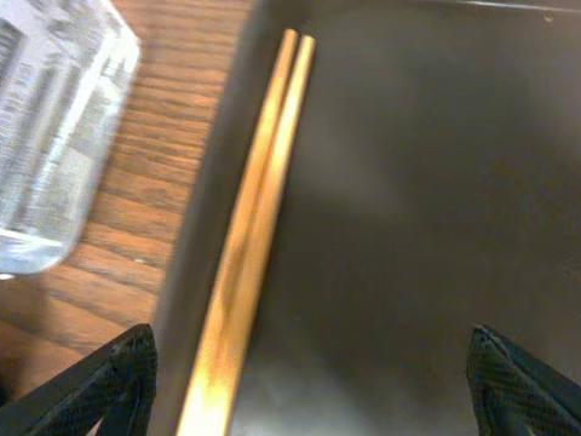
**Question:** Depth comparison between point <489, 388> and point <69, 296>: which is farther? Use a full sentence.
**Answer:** Of point <489, 388> and point <69, 296>, the one with the larger depth is point <69, 296>.

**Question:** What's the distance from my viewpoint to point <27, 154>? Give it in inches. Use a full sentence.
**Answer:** Measured from the camera, point <27, 154> is 5.1 inches away.

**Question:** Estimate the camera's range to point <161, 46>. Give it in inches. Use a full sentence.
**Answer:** From the lens, point <161, 46> is about 7.1 inches away.

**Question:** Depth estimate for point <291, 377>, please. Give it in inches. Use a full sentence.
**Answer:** Relative to the camera, point <291, 377> sits at a depth of 5.2 inches.

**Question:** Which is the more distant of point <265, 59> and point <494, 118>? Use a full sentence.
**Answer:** Comparing point <494, 118> and point <265, 59>, the more distant object is point <265, 59>.

